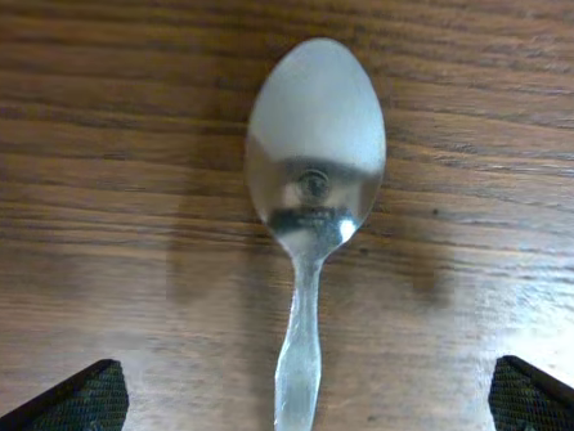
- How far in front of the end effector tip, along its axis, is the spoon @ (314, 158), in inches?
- Approximately 0.5 inches.
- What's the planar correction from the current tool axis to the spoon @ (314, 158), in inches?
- Right: 0.1 inches, then up: 1.9 inches.
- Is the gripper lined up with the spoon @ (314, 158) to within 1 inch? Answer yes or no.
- No.
